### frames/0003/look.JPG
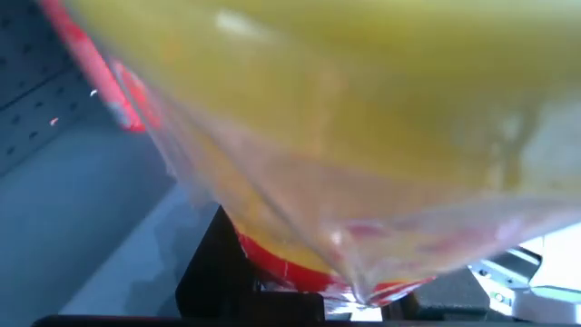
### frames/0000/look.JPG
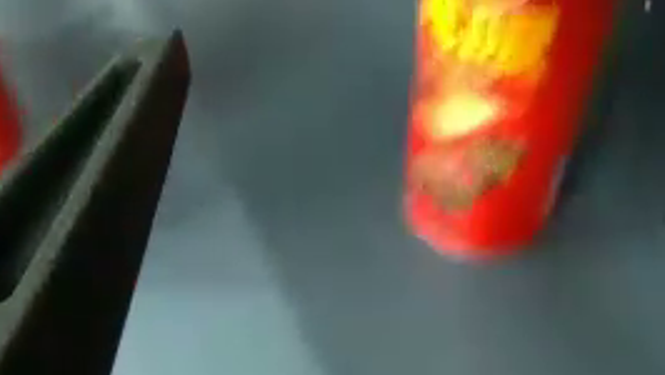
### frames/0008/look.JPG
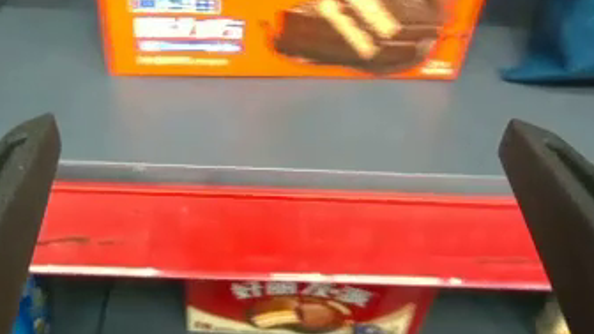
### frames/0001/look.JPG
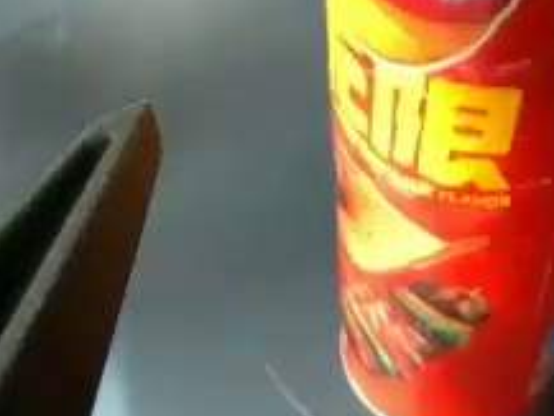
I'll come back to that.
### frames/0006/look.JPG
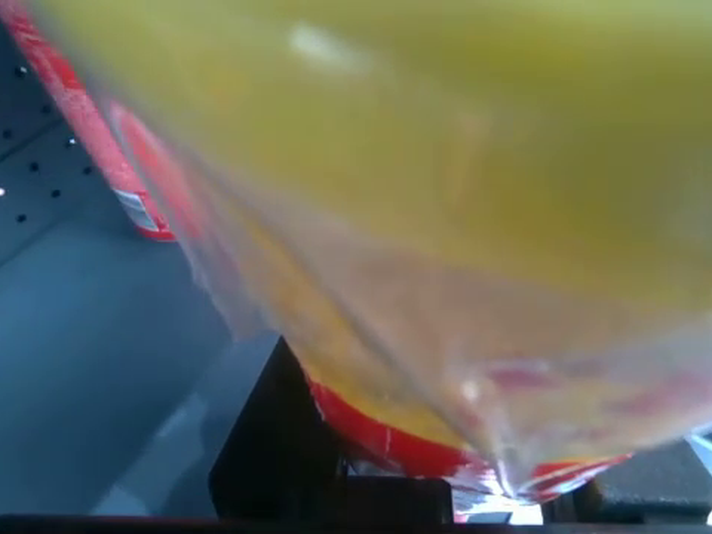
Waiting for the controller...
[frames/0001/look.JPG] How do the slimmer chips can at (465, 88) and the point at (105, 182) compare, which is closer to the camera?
point at (105, 182)
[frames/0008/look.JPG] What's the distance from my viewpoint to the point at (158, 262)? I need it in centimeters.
24.7
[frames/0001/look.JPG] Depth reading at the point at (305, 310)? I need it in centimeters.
28.4
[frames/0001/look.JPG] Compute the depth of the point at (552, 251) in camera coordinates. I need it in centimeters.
17.3
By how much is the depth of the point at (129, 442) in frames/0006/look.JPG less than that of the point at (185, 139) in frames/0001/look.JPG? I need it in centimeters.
8.7
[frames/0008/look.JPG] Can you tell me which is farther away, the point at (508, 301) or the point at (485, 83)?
point at (508, 301)
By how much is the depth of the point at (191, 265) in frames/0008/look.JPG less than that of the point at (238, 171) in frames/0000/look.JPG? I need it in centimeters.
13.5
